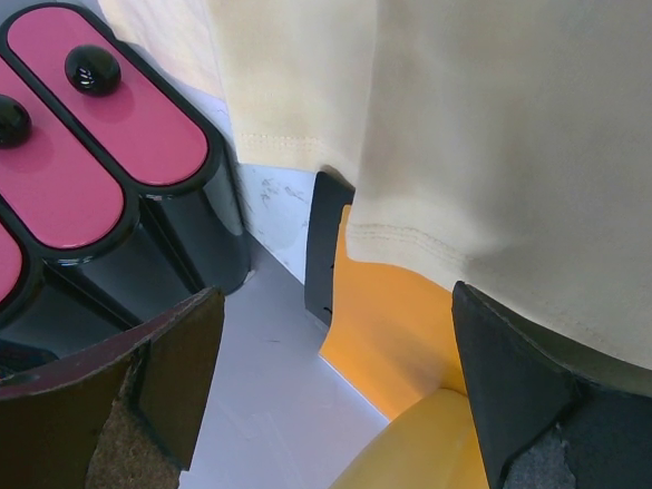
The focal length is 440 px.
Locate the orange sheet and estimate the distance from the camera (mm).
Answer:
[380,332], 267 mm

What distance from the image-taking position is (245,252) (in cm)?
39.7

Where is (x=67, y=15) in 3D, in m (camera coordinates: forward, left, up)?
(0.304, 0.179, 0.160)

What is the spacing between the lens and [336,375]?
1.291 ft

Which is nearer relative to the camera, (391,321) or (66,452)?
(66,452)

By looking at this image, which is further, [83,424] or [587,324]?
[587,324]

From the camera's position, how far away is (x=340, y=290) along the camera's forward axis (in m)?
0.26

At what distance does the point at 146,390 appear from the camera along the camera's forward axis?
9.1 cm

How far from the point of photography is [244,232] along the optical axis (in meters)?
0.38

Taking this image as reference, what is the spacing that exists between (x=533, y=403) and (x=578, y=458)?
0.02 m

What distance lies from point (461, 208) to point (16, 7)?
0.40 meters

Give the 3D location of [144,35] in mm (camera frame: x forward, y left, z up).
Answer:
(256, 107, 123)

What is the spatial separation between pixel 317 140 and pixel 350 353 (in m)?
0.20

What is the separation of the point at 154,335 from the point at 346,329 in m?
0.22

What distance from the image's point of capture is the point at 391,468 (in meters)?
0.22

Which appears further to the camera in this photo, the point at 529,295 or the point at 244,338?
the point at 244,338

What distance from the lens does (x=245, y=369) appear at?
0.40m

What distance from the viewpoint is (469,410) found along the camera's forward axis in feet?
0.77
